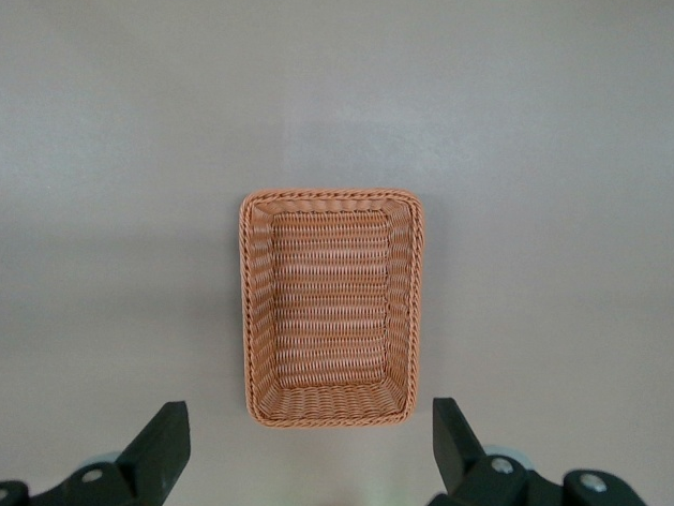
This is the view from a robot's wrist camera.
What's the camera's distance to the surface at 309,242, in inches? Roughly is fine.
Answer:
24 in or so.
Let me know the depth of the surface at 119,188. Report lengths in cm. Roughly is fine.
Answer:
It's 60 cm away.
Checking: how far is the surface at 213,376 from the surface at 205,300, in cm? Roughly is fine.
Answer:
Close to 12 cm.
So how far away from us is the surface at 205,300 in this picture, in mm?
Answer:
Around 626 mm.
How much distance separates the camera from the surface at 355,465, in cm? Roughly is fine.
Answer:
Somewhere near 68 cm.
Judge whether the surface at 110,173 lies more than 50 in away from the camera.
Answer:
No
